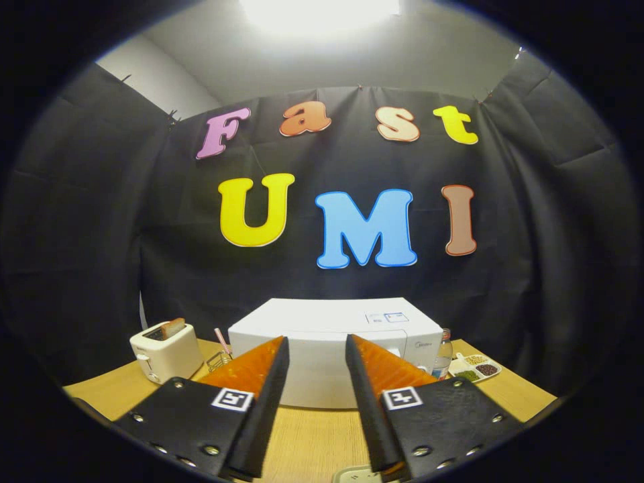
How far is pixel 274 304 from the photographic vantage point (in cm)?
56.3

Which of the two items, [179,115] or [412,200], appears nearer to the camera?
[412,200]

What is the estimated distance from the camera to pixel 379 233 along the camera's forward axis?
2.325 feet

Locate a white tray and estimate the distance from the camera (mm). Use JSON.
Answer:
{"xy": [475, 367], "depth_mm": 409}

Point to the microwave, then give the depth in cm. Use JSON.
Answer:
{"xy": [335, 323], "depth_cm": 40.9}

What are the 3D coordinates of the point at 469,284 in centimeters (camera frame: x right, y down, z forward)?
(54.3, 17.2, 65.9)

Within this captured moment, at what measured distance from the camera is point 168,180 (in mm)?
830

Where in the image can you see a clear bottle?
(442, 355)

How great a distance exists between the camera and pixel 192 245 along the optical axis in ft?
2.55

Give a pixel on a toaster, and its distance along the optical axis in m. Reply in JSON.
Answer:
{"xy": [166, 350], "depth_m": 0.354}

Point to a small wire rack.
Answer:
[215,361]

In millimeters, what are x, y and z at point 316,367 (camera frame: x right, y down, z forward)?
(-10, 265, 340)

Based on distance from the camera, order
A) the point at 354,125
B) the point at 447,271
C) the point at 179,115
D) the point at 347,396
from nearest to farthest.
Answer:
the point at 347,396 → the point at 447,271 → the point at 354,125 → the point at 179,115

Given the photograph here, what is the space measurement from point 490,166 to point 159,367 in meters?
1.36

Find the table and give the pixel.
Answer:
(106, 392)

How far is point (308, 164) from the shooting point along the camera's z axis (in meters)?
0.78

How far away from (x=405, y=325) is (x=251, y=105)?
122.2 centimetres

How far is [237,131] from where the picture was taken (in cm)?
85.0

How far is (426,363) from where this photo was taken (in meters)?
0.31

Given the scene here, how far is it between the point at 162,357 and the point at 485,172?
4.183ft

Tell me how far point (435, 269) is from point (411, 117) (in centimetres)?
74.0

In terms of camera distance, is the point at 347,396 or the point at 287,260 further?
the point at 287,260

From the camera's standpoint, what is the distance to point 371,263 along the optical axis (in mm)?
708
